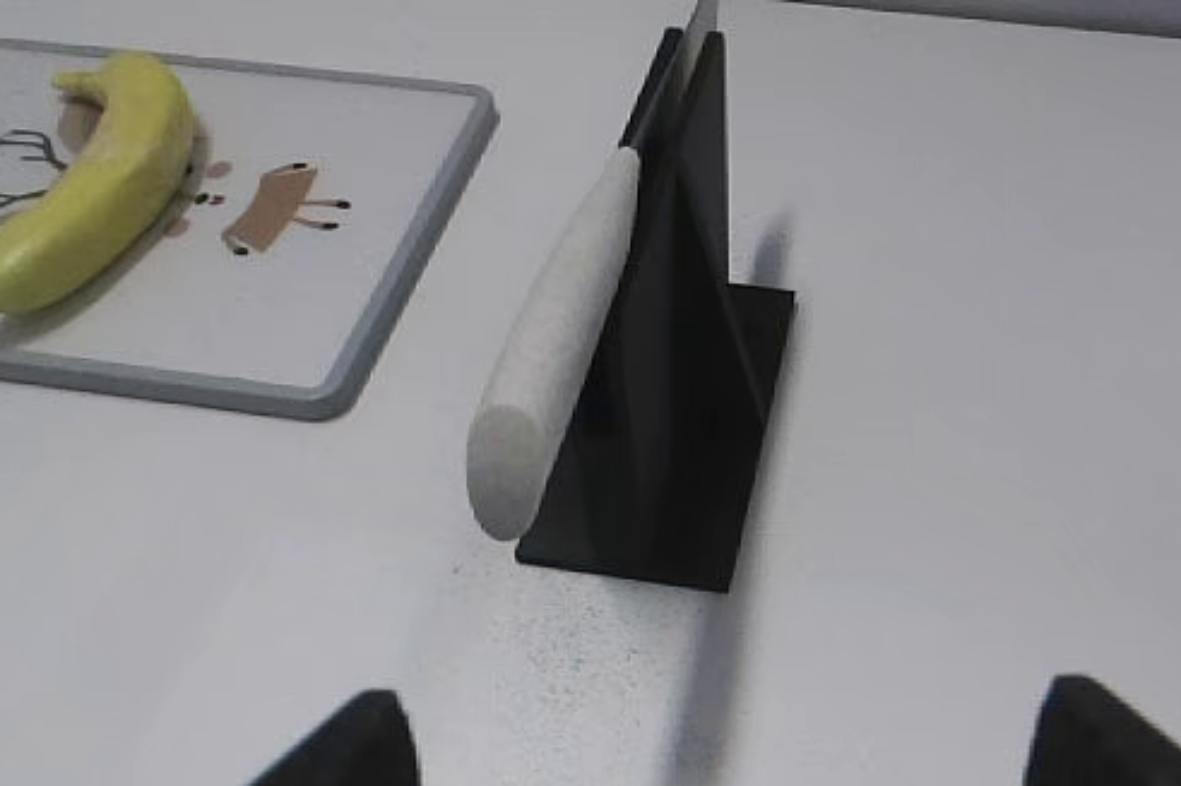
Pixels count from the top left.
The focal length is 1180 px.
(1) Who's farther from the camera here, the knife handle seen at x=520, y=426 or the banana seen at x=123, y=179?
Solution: the banana
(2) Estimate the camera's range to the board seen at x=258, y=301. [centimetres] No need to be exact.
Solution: about 50 centimetres
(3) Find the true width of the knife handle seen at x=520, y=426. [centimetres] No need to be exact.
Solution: about 2 centimetres
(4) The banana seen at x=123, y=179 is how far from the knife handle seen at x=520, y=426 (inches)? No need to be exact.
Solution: about 13 inches
